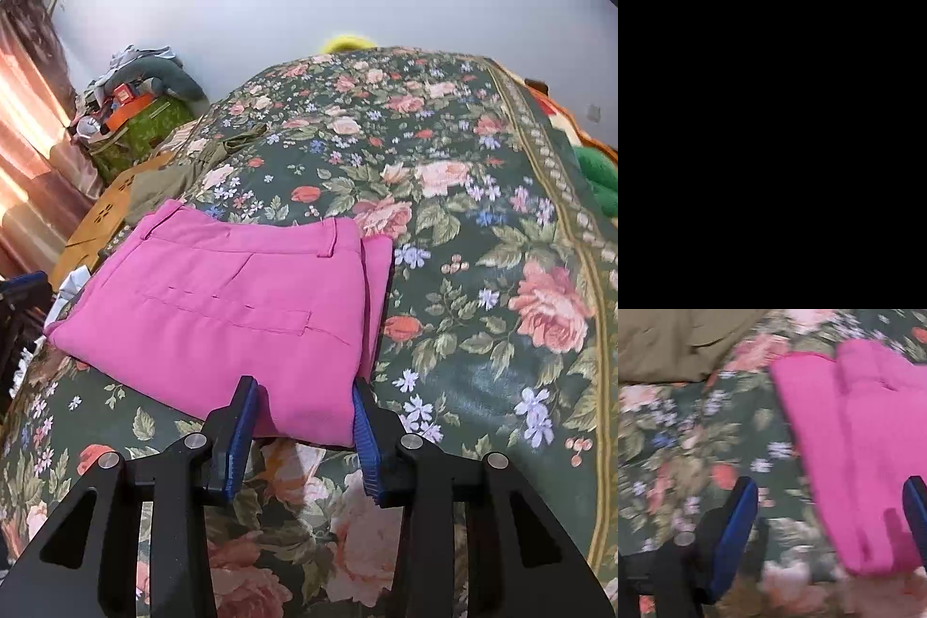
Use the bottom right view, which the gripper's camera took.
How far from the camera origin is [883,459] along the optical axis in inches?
6.18

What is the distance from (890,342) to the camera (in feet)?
0.833

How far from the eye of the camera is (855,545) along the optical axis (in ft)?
0.466

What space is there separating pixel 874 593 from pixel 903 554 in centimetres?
2.5

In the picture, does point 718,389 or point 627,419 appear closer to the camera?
point 718,389

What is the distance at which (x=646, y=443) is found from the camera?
31.2 centimetres

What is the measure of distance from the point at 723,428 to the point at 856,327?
0.168 metres

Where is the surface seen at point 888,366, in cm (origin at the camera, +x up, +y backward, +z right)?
(7.0, -19.1, 8.4)

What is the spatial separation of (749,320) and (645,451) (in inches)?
7.64

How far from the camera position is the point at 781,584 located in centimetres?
14.8

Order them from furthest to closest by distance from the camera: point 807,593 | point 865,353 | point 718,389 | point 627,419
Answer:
point 627,419 → point 718,389 → point 865,353 → point 807,593

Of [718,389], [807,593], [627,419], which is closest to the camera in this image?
[807,593]

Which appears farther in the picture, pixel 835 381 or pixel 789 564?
pixel 835 381

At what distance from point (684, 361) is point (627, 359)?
7.8cm

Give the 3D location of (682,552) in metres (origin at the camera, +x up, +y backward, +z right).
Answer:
(-0.026, -0.079, -0.027)

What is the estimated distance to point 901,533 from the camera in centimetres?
13.3

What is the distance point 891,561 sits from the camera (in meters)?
0.128

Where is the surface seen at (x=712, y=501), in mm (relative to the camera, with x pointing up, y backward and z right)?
(-25, -183, -38)

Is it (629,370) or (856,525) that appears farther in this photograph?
(629,370)

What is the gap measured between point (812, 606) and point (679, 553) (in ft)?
0.284

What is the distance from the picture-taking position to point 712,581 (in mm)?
74

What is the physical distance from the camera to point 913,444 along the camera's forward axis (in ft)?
0.513
